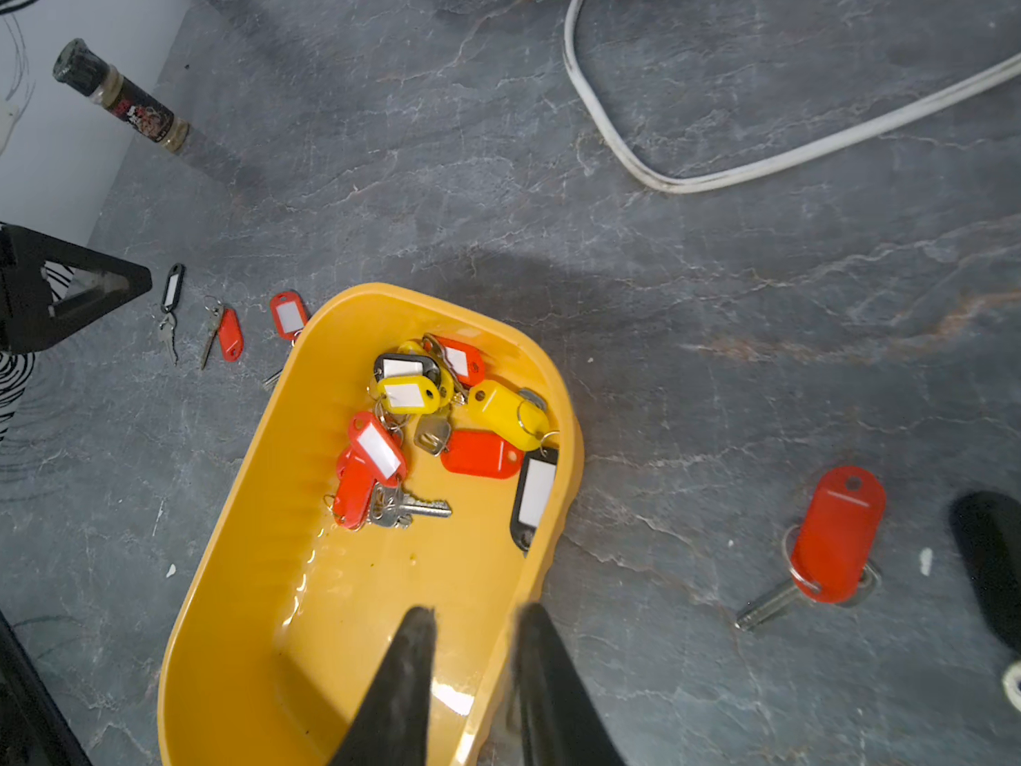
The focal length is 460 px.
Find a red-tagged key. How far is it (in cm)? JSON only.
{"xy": [481, 455], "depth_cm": 25.0}
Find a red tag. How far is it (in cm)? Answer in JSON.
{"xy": [840, 528], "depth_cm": 17.2}
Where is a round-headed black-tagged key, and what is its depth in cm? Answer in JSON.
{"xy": [1006, 556], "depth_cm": 15.6}
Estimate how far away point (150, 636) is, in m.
0.340
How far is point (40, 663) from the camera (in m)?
0.392
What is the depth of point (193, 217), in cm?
46.1
